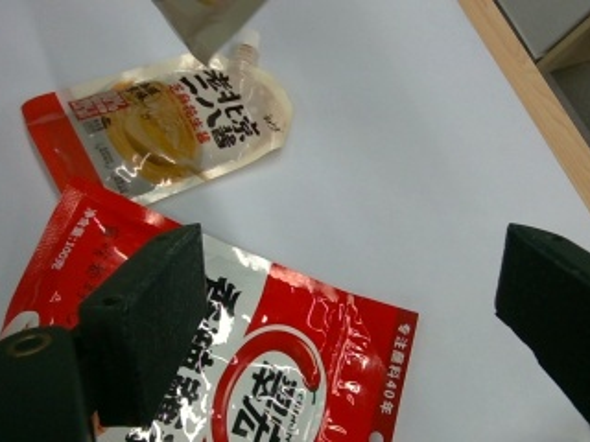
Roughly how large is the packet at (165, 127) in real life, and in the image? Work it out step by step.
Physical span ≈ 15.9 cm
Endpoints: (47, 163), (284, 92)
Apparent span = √((284 − 47)² + (163 − 92)²) = 247 px
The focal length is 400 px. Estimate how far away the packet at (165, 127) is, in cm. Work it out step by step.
Depth = focal length × physical span ÷ apparent span = 400 × 15.9 ÷ 247 = 25.7 cm
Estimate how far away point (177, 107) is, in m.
0.256
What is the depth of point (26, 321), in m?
0.196
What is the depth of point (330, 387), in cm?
23.8
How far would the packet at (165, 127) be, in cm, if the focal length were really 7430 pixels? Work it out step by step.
Depth = focal length × physical span ÷ apparent span = 7430 × 15.9 ÷ 247 = 478.3 cm
